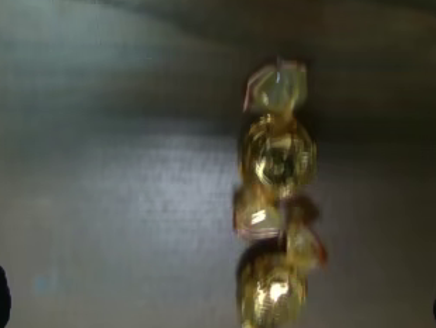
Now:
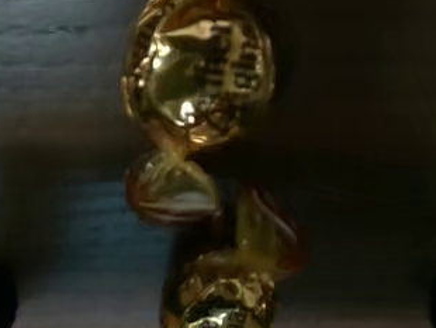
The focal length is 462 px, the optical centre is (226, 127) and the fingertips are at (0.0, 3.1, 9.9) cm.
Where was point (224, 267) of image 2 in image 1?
[278, 265]
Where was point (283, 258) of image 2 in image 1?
[313, 260]
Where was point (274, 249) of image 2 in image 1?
[309, 254]
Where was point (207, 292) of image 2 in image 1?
[268, 279]
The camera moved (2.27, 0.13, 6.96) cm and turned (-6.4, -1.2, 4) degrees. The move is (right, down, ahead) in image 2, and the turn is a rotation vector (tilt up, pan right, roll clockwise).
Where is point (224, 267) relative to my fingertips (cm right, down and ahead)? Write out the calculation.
In image 1: (278, 265)
Lens distortion: small
With the camera's turn undone = (278, 265) rotated by (6.4, 1.2, -4) degrees = (294, 207)
Parallax in x = 294 - 224 = 70 px
Pixels from centre = 294 - 226 = 68 px
Depth = (focal length · move right - pixels from centre · move ahead) / parallax = (462 · 2.27 - 68 · 6.96) / 70 = (1048.74 - 473.28) / 70 = 575.46 / 70 = 8.2 cm
Right of the camera = (x - centre x) · depth / focal length = (224 - 226) · 8.2 / 462 = 0.0 cm
Down from the camera = (y - centre y) · depth / focal length = (267 - 127) · 8.2 / 462 = 2.5 cm
Offset = (right, down, depth) - fingertips = (0.0, 2.5, 8.2) - (0.0, 3.1, 9.9) = (0.0, -0.6, -1.7) cm
Between the fingers? maybe
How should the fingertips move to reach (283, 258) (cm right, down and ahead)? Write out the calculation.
In image 1: (313, 260)
Lens distortion: small
With the camera's turn undone = (313, 260) rotated by (6.4, 1.2, -4) degrees = (328, 200)
Parallax in y = 200 - 258 = -58 px
Pixels from centre = 200 - 127 = 73 px
Depth = (focal length · move down - pixels from centre · move ahead) / parallax = (462 · 0.13 - 73 · 6.96) / (-58) = (60.06 - 508.08) / (-58) = -448.02 / (-58) = 7.7 cm
Right of the camera = (x - centre x) · depth / focal length = (283 - 226) · 7.7 / 462 = 1.0 cm
Down from the camera = (y - centre y) · depth / focal length = (258 - 127) · 7.7 / 462 = 2.2 cm
Offset = (right, down, depth) - fingertips = (1.0, 2.2, 7.7) - (0.0, 3.1, 9.9) = (1.0, -0.9, -2.2) cm
Between the fingers? no
